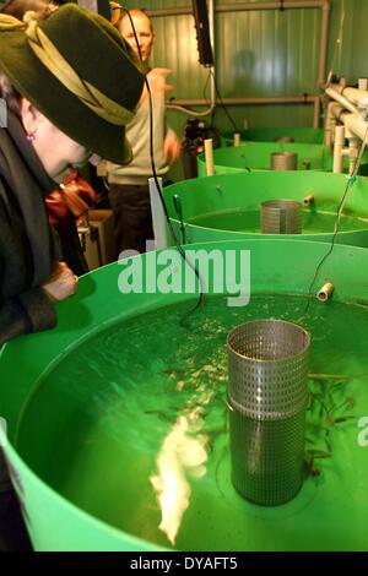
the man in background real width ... 0.41 metres
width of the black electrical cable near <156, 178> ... 0.01 metres
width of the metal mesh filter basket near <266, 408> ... 0.20 metres
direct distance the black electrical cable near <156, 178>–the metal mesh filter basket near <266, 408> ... 1.12 metres
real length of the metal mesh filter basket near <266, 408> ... 0.48 metres
